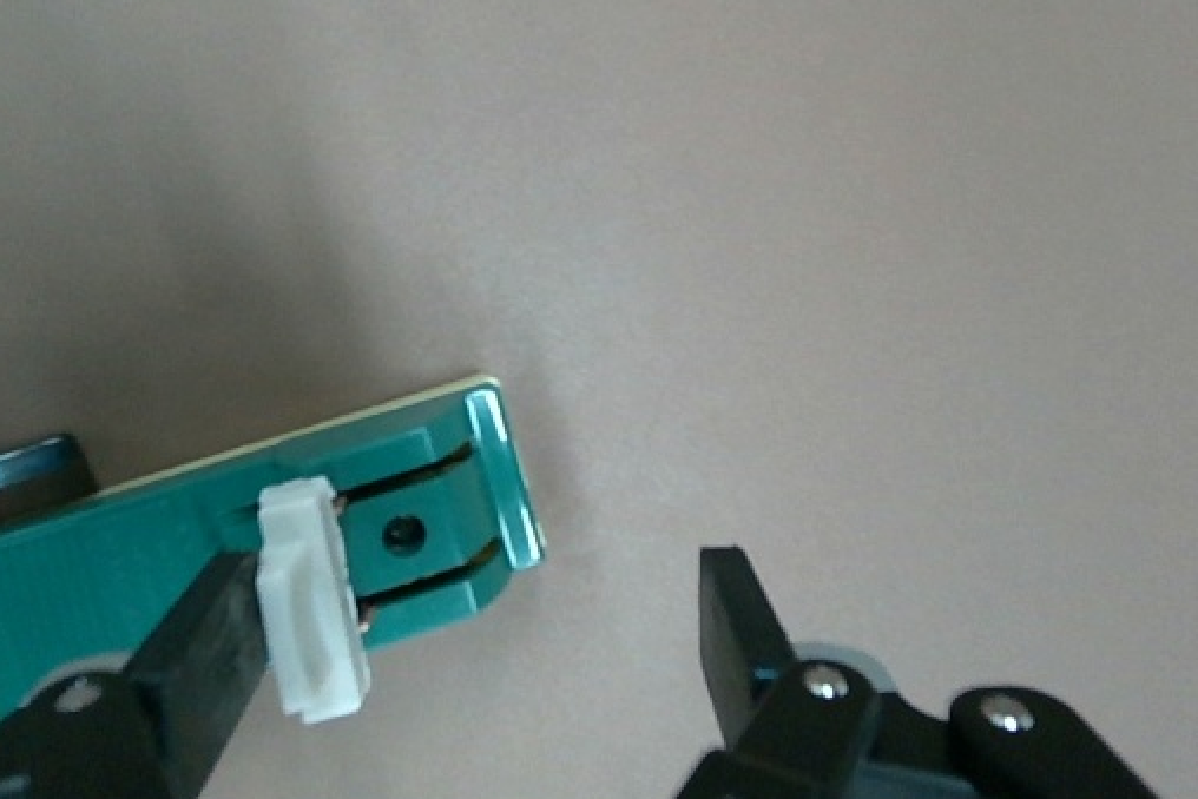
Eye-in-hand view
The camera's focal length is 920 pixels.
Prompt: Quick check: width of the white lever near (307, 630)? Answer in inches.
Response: 0.6

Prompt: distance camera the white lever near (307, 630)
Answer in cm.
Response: 14.4

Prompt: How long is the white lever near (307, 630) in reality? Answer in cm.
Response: 3.8

